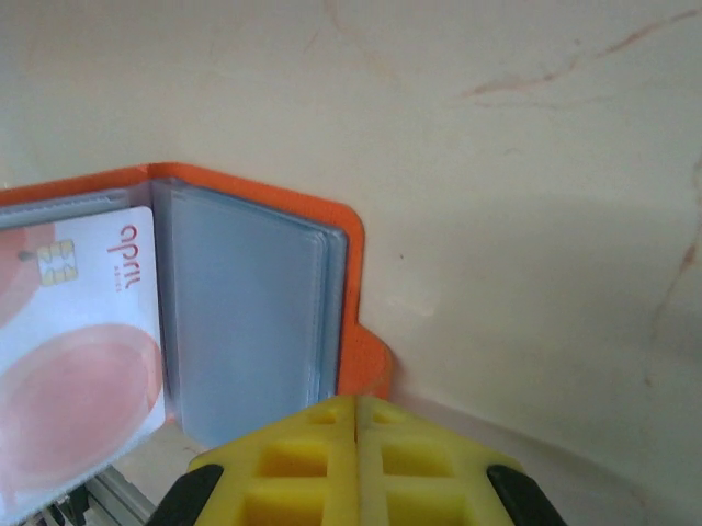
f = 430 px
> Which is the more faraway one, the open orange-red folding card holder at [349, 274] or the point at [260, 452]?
the open orange-red folding card holder at [349, 274]
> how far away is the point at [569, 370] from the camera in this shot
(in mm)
around 82 millimeters
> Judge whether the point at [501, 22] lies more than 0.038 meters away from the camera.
yes
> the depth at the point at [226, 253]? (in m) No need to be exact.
around 0.12 meters
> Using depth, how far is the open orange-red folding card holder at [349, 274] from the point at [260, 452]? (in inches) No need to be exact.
around 2 inches
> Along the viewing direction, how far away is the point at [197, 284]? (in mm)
around 131 millimeters
